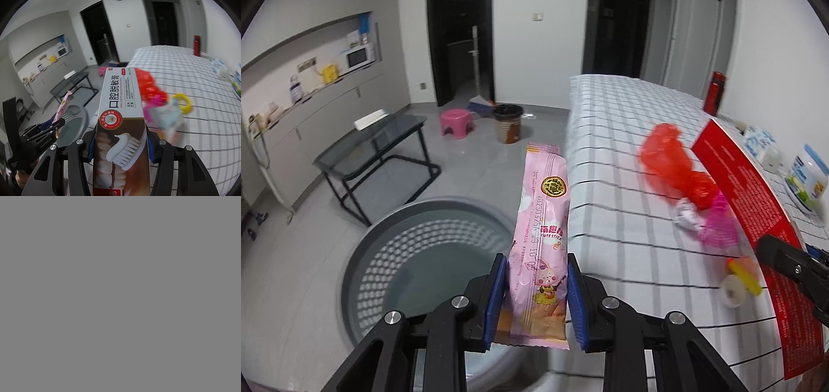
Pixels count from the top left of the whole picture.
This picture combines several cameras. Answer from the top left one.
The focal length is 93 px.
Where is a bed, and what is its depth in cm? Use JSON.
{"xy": [195, 114], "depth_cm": 20.4}
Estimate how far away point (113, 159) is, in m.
0.074
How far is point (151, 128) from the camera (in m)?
0.216
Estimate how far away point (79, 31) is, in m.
2.021
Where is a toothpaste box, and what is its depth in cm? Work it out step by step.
Pixel: (120, 120)
Edges: (96, 131), (146, 131)
Span in the image = 146 − 96 = 50 px
Real span ≈ 5.1 cm
Depth = focal length × real span / span in the image = 93 × 5.1 / 50 = 9.5 cm
